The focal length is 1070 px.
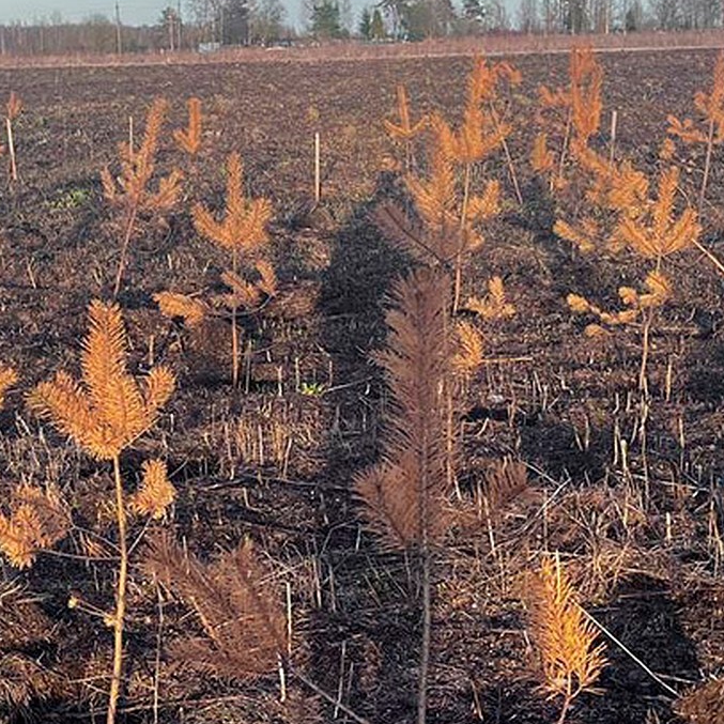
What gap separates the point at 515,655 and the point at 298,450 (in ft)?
7.13

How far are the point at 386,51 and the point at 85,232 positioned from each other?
150 ft

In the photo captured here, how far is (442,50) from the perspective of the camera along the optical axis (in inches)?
2146

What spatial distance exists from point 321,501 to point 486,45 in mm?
54015

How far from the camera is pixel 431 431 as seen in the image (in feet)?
7.95

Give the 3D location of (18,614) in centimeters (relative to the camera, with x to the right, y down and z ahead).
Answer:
(-130, 96, 396)

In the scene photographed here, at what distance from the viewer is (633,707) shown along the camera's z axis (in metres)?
3.62

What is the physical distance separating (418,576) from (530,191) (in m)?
10.5

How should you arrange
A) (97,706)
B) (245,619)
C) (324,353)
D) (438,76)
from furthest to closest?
1. (438,76)
2. (324,353)
3. (97,706)
4. (245,619)

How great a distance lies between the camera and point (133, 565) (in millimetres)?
4334

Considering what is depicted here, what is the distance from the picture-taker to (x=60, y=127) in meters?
22.2

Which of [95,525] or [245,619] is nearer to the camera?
[245,619]

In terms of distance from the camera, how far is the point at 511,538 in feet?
15.6

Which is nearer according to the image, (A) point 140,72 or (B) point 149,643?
(B) point 149,643

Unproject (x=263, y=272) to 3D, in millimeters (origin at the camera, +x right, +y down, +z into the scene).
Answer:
(-708, -645, 7661)

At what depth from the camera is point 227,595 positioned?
2726mm

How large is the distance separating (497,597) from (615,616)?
443 mm

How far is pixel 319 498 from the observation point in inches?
207

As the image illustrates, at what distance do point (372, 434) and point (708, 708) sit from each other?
2.91m

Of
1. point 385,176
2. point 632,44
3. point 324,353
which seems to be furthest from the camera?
point 632,44

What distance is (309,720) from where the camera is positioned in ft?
11.5

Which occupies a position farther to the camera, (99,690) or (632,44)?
(632,44)

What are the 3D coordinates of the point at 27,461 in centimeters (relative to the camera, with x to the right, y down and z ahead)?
(-176, 52, 552)
